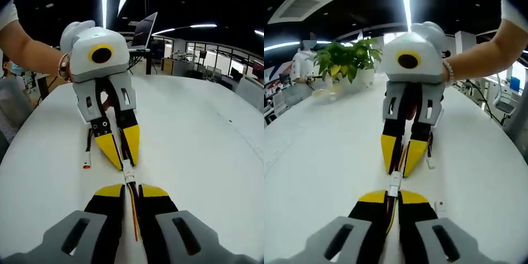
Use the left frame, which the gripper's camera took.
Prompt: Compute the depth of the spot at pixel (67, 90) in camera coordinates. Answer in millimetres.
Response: Approximately 419 mm.

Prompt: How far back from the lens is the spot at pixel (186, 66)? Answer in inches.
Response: Maybe 159.8 in.

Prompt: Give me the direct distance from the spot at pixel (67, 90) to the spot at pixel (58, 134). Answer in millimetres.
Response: Just about 316 mm.

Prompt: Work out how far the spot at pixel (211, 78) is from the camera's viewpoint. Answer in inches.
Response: Around 150.2 in.

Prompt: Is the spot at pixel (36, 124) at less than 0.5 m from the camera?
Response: yes

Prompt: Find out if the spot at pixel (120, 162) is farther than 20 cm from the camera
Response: no

